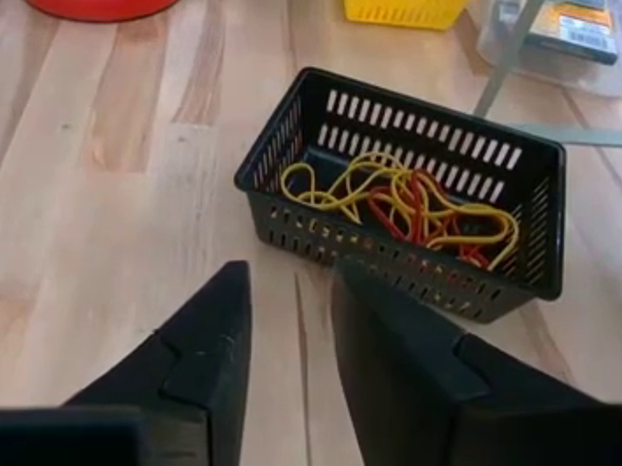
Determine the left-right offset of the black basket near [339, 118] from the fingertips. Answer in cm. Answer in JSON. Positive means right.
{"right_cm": 4.5}

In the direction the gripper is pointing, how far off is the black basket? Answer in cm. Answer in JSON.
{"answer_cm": 24.9}

